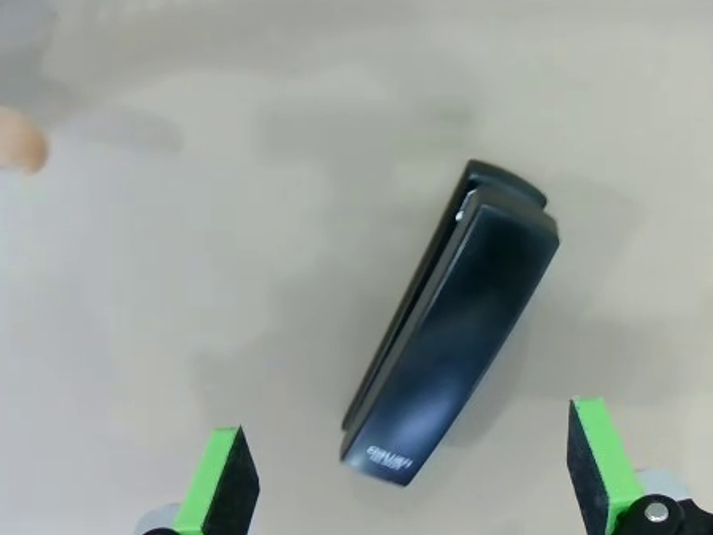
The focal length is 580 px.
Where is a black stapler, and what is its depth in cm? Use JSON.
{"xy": [493, 246], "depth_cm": 16.2}
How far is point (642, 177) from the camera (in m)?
0.205
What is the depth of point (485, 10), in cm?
19.6
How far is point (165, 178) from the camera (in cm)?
21.9
